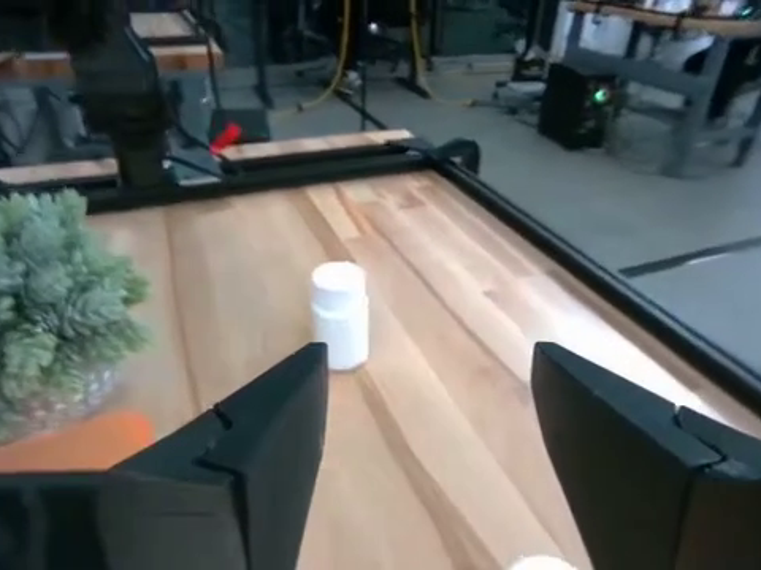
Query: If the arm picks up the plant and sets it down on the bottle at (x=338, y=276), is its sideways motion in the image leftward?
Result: no
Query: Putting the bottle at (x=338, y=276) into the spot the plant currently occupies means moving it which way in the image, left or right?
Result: left
